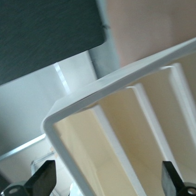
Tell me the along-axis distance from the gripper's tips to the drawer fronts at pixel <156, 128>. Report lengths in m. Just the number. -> 0.113
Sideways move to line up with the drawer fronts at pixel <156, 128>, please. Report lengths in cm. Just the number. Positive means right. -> 6.5
